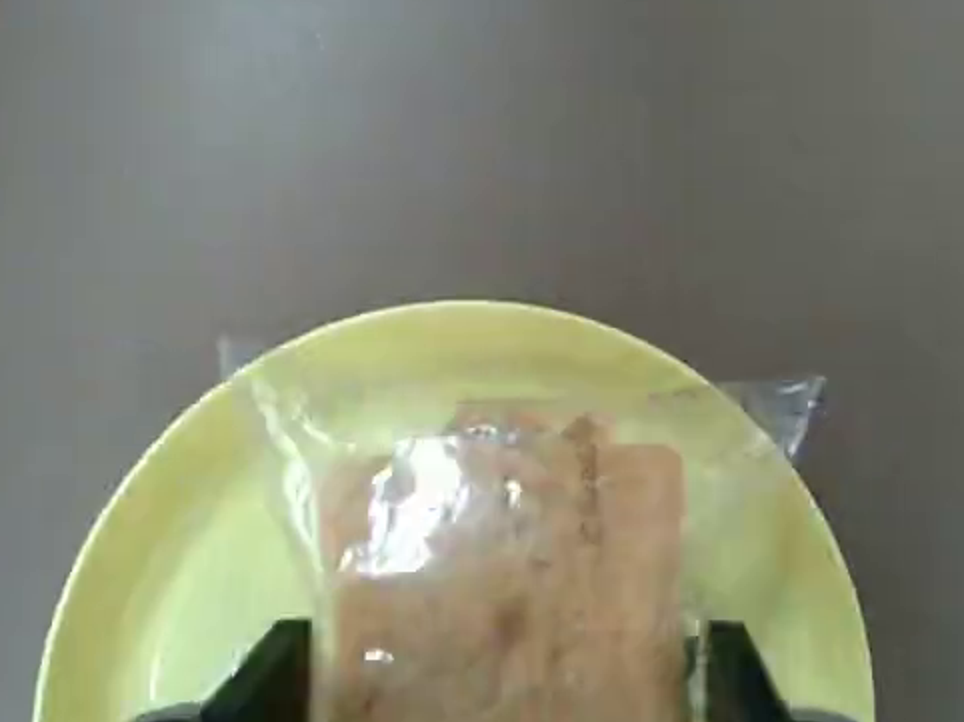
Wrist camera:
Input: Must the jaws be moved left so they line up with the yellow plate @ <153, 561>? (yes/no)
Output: Yes
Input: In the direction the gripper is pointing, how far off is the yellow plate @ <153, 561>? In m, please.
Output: 0.024 m
